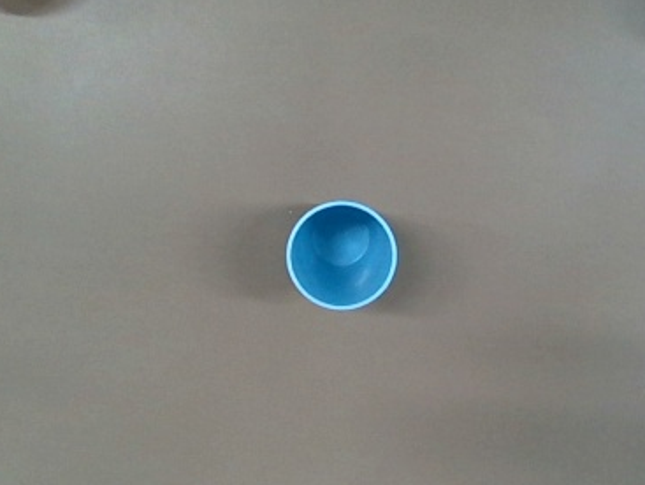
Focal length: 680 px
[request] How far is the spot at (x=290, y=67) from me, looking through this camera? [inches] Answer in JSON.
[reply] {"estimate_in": 22}
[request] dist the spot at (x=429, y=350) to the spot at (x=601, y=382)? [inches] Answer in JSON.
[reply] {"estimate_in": 6}
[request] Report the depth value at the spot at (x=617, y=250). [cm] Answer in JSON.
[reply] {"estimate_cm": 59}
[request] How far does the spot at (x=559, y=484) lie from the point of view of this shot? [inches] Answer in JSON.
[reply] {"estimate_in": 24}
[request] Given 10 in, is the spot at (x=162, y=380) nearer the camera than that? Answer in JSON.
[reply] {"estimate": false}
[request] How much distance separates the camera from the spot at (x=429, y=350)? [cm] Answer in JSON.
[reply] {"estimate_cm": 60}
